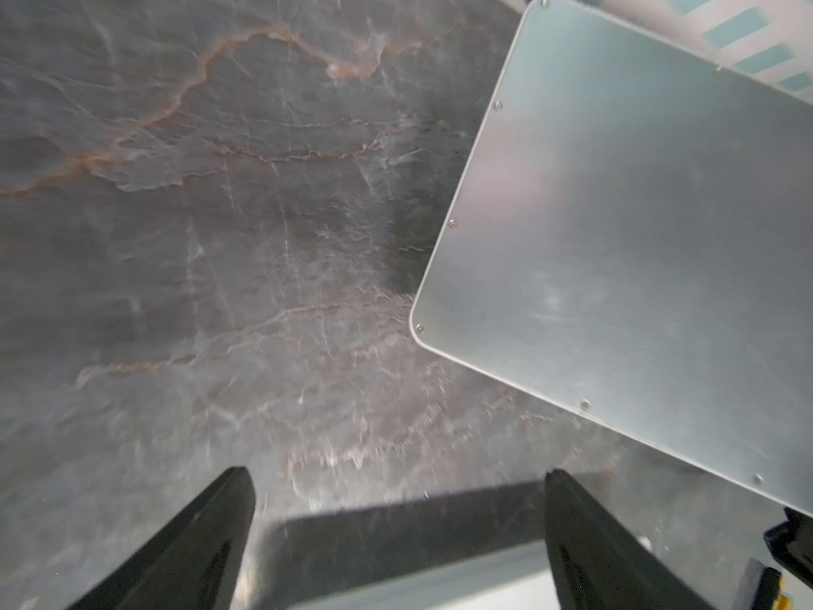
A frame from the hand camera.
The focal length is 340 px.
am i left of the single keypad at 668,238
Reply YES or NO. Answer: YES
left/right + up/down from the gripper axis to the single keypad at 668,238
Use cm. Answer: right: 12 cm, then up: 4 cm
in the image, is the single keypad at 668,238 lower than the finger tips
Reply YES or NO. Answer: NO
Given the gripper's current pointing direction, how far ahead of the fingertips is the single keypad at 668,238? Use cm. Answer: about 8 cm
